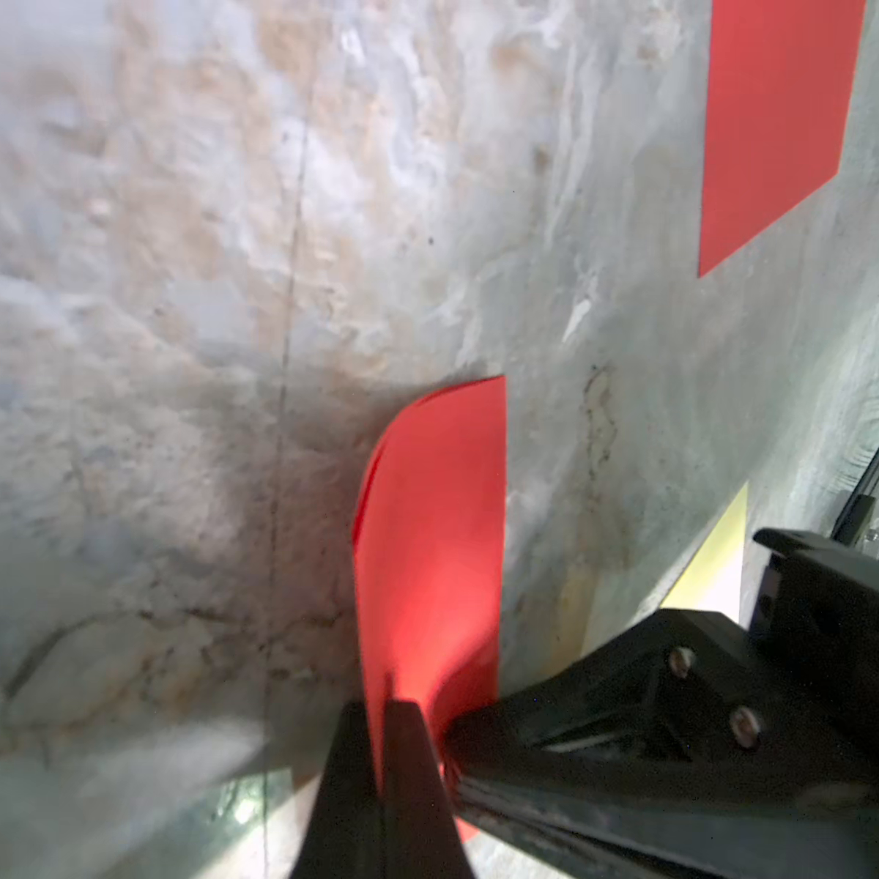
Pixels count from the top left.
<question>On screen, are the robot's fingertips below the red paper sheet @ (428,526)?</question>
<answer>Yes.</answer>
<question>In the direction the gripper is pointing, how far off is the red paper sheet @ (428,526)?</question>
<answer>~1.8 centimeters.</answer>
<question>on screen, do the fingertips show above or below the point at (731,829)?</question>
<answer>Above.</answer>
